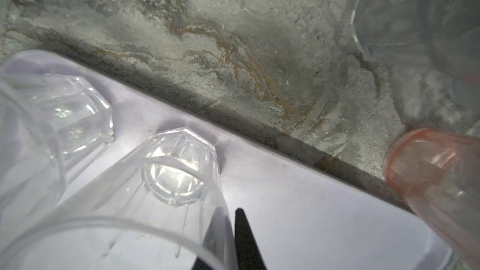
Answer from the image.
image from the wrist: is it up or down to get on the tray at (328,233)
A: down
B: up
=> A
How deep is the tray relative to the fingertips, in the gripper's pointing direction?
A: 42 mm
B: 21 mm
=> A
How much lateral travel brings the tool tip in line with the tray?
A: left: 90 mm
B: right: 90 mm
=> B
